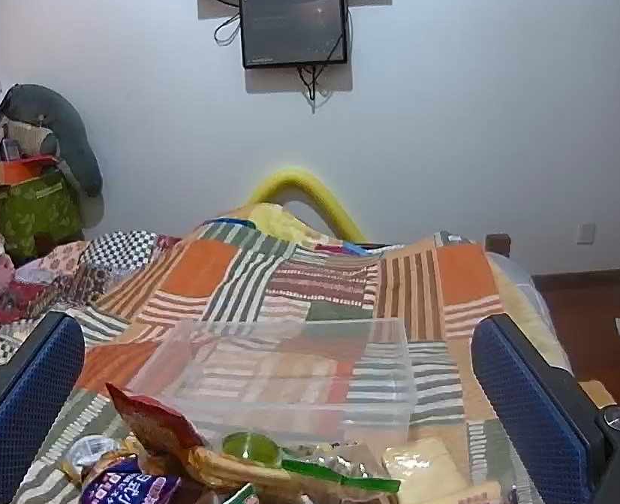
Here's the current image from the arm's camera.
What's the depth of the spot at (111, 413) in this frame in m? 0.47 metres.
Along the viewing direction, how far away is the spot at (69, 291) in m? 1.19 metres.
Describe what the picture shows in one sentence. A clear bin and a pile of packaged snacks sit on a bed with a patchwork-patterned cover, with a screen mounted on the pale wall behind and blue gripper fingers at both sides.
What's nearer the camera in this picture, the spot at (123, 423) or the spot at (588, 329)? The spot at (123, 423).
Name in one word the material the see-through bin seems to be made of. Plastic
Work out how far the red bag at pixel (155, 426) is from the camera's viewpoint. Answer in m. 0.33 metres.
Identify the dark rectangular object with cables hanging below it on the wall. It is a wall-mounted screen, such as a TV or monitor.
